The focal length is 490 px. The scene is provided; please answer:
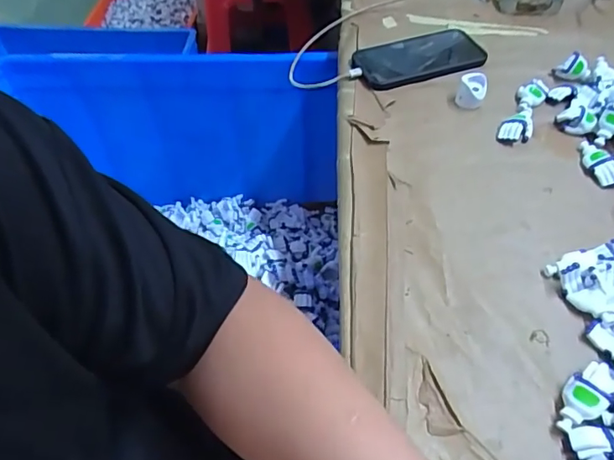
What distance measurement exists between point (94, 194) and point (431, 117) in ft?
1.404

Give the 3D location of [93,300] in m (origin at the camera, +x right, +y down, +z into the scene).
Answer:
(-0.103, 0.034, 0.239)

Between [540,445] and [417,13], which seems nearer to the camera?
[540,445]

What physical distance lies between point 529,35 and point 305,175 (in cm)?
42.0

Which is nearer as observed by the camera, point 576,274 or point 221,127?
point 576,274

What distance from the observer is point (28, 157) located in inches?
8.46

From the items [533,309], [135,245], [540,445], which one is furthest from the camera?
[533,309]

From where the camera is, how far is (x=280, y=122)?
826mm

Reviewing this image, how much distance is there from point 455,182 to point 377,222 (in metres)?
0.101

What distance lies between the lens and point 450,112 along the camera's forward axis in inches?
22.88

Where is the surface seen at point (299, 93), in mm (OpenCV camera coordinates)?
(-11, -208, 751)

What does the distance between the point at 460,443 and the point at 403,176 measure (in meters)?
0.261

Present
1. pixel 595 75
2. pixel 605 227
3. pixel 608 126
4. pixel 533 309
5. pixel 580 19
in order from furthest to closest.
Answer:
pixel 580 19, pixel 595 75, pixel 608 126, pixel 605 227, pixel 533 309

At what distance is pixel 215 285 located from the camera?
316mm

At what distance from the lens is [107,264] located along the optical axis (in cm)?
24.5

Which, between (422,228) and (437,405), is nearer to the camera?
(437,405)

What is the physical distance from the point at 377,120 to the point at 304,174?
13.92 inches

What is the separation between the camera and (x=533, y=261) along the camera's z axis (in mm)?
448

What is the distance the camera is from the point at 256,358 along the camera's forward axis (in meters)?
0.292

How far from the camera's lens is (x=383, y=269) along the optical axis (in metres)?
0.441

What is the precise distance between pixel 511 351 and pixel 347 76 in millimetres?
381

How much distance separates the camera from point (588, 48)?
63.1 cm

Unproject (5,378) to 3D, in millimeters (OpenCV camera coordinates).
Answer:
(-119, 59, 194)
